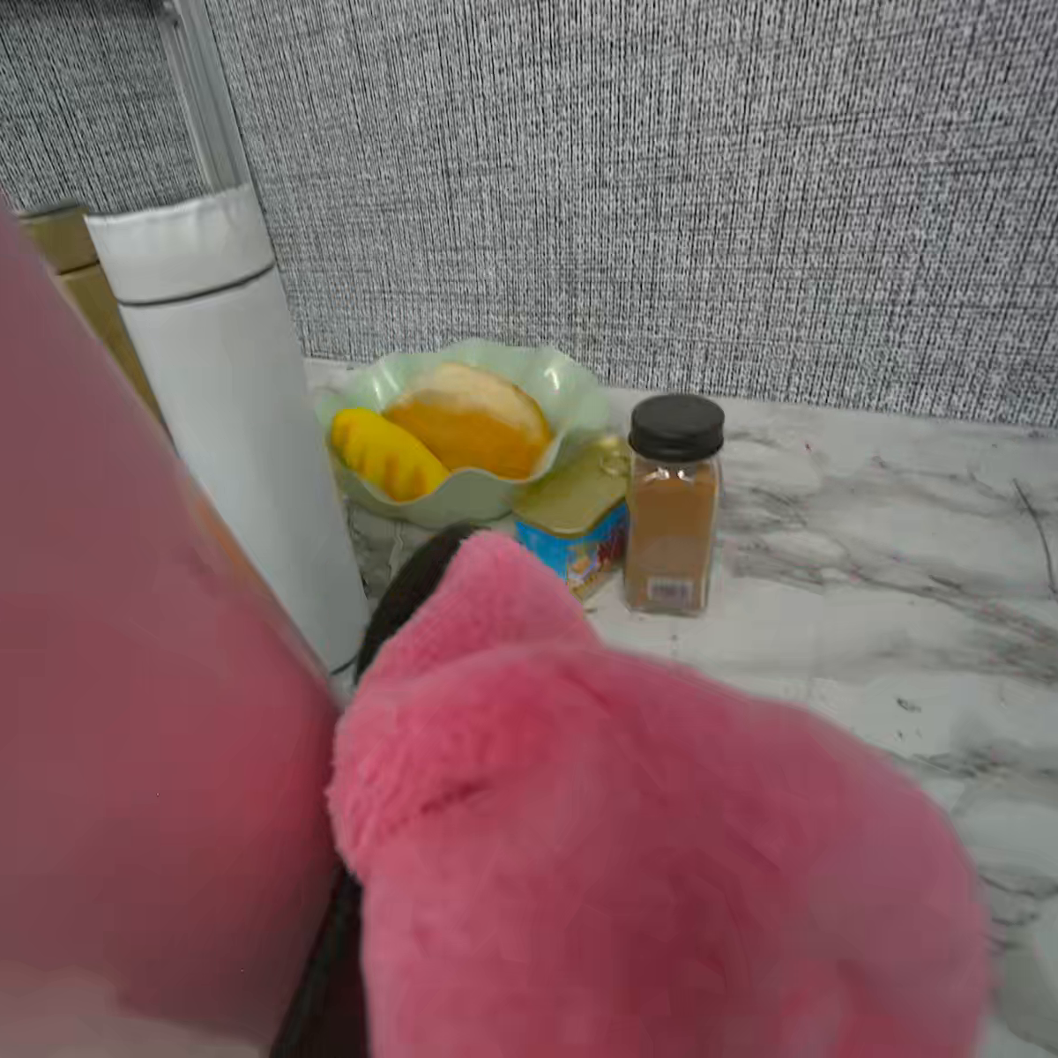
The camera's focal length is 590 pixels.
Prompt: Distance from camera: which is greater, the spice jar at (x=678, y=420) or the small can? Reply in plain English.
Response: Of the spice jar at (x=678, y=420) and the small can, the one sitting further away is the small can.

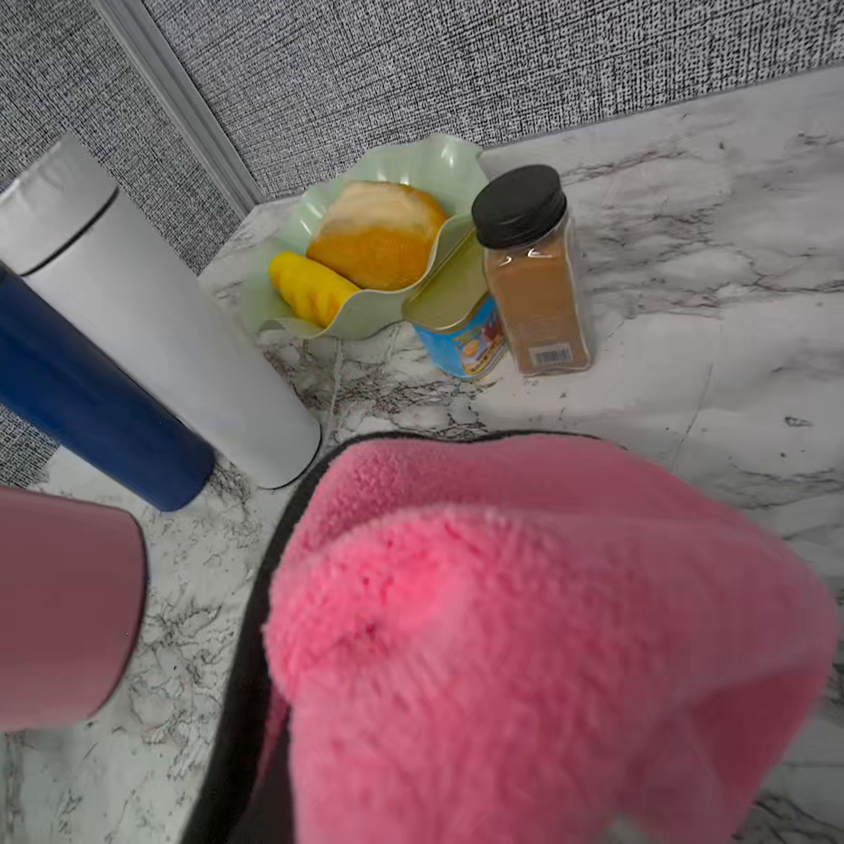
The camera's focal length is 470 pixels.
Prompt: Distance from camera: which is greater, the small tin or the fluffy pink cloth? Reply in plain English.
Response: Of the small tin and the fluffy pink cloth, the one sitting further away is the small tin.

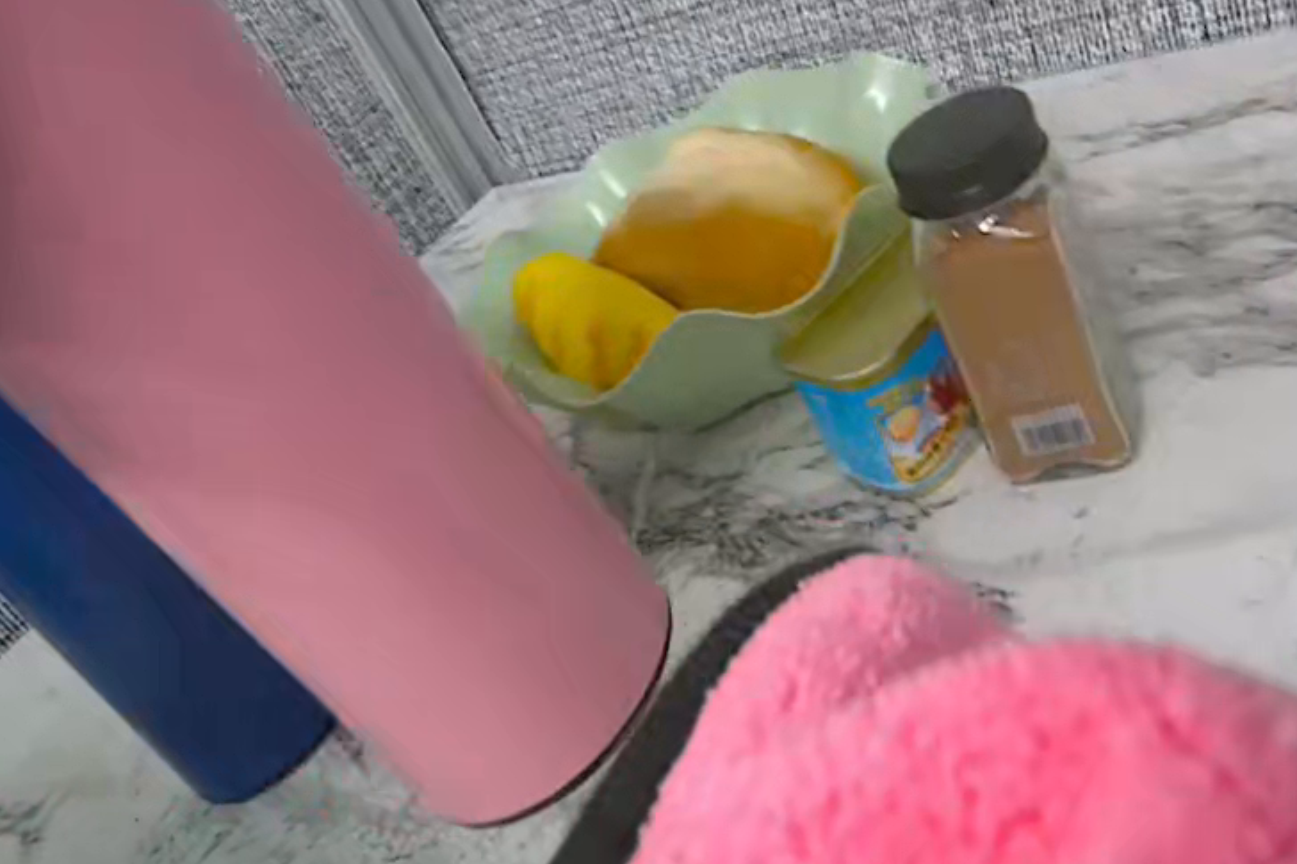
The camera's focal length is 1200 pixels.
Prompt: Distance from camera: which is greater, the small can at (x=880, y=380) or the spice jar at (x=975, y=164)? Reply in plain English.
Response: Of the small can at (x=880, y=380) and the spice jar at (x=975, y=164), the one sitting further away is the small can.

